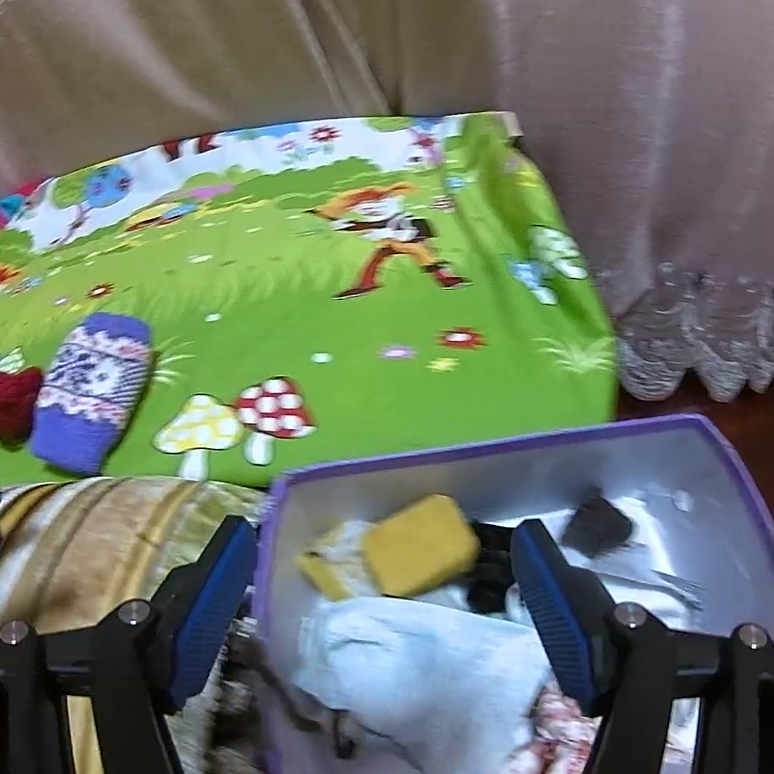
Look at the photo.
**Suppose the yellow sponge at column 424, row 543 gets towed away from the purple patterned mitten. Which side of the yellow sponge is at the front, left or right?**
right

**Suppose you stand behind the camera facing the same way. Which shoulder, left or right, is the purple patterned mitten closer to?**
left

